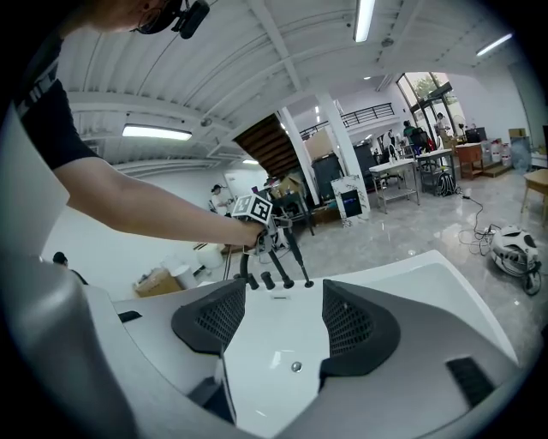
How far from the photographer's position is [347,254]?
1.48 meters

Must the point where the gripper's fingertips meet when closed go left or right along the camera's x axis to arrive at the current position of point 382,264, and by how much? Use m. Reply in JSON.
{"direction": "right", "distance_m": 1.042}

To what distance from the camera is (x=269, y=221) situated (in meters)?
0.35

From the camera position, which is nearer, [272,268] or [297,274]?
[297,274]

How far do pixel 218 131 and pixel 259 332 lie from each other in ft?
11.84

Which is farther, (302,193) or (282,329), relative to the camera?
(302,193)

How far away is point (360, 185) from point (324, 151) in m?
2.22

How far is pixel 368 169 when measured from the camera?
2278 mm

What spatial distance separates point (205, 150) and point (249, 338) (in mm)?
4103

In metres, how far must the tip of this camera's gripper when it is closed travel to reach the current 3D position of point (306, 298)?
0.49

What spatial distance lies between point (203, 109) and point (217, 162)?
192.1 centimetres

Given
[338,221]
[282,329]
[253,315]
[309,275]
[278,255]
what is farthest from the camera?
[338,221]

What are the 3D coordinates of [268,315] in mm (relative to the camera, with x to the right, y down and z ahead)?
(-49, 404, 469)

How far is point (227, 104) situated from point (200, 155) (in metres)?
1.88

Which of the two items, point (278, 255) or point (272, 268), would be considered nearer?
point (272, 268)

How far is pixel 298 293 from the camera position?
1.724 ft

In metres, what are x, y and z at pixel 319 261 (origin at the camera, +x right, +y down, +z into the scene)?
(0.513, 0.548, 1.588)

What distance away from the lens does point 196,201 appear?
310.5 centimetres

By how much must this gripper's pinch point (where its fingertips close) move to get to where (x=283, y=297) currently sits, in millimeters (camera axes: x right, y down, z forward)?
(25, 311, 434)

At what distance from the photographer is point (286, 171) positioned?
439.7 cm

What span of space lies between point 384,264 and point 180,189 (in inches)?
161.25

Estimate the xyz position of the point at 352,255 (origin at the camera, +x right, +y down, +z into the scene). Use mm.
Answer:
(874, 441, 1420)

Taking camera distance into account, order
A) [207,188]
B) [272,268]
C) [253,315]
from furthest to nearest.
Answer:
[207,188], [272,268], [253,315]

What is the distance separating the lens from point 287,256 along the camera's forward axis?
2004mm

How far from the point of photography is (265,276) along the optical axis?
0.60 m

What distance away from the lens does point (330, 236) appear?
2.06 m

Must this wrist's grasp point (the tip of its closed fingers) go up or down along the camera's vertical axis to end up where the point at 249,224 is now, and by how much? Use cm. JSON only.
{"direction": "up", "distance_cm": 3.8}
